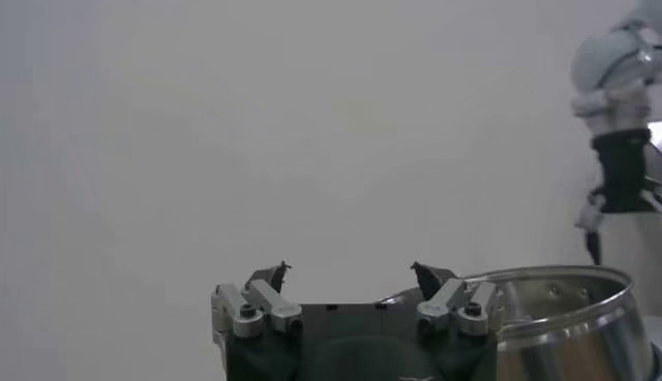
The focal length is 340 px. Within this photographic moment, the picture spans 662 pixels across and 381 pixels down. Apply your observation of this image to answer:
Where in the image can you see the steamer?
[548,310]

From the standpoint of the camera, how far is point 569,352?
26.2 cm

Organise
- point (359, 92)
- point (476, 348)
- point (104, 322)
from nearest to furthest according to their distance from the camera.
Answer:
1. point (476, 348)
2. point (104, 322)
3. point (359, 92)

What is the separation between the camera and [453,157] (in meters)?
0.779

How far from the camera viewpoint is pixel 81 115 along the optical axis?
0.632 metres

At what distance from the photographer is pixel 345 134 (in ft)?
2.402

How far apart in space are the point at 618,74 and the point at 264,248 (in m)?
0.618

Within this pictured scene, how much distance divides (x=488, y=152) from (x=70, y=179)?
0.872 meters

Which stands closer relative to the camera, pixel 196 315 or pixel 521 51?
pixel 196 315

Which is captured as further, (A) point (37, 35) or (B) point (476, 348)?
(A) point (37, 35)

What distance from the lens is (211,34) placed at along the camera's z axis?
69.7 cm

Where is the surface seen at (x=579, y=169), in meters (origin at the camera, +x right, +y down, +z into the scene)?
(0.627, -0.057, 0.856)

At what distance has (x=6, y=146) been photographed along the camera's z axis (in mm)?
602

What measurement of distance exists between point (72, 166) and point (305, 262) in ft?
1.538

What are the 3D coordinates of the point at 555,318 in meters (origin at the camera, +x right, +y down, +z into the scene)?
(0.176, 0.099, 0.265)

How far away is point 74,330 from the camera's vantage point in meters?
0.596

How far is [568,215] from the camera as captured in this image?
82.3cm

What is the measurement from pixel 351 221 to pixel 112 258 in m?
0.457
